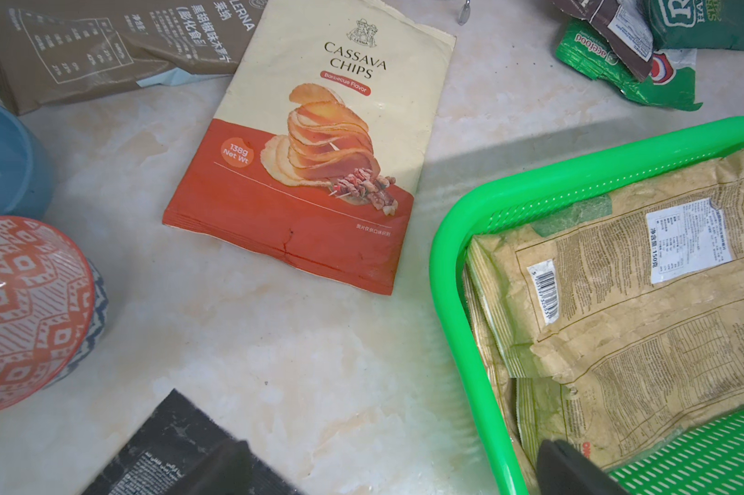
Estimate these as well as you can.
Input: Which vertical edge of the picture, left or right, is nearest to the red-patterned bowl at x=25, y=316?
Output: left
Input: In which direction, right or left, would the red-patterned bowl at x=25, y=316 travel across the frame if it were brought toward the middle?
Output: right
